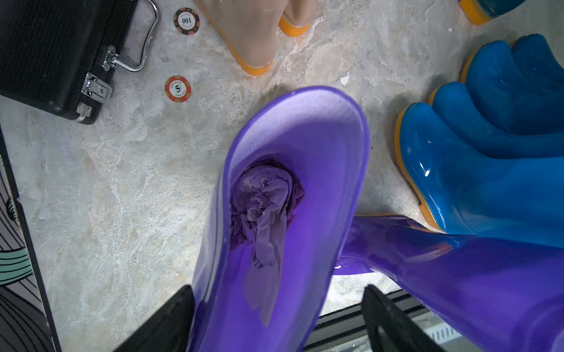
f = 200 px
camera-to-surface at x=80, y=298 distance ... 32.0 cm
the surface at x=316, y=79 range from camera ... 36.3 cm
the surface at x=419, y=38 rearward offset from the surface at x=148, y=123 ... 6.6 cm
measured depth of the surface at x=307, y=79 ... 36.1 cm
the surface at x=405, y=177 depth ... 39.4 cm
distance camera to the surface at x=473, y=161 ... 30.6 cm
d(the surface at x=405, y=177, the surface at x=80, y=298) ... 60.8 cm
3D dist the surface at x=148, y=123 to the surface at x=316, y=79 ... 29.9 cm
